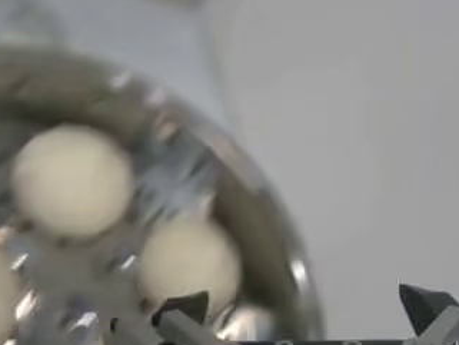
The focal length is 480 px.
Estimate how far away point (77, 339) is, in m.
0.284
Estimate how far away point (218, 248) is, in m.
0.343
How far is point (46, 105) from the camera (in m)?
0.320
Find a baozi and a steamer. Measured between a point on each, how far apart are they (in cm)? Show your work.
Baozi: at (72, 179), depth: about 29.7 cm
Steamer: at (255, 226), depth: about 37.2 cm
Difference in the image plane: about 11.6 cm
Depth difference = 37.2 - 29.7 = 7.5 cm
Distance = sqrt(difference in the image plane^2 + depth difference^2) = sqrt(11.6^2 + 7.5^2) = 13.8 cm
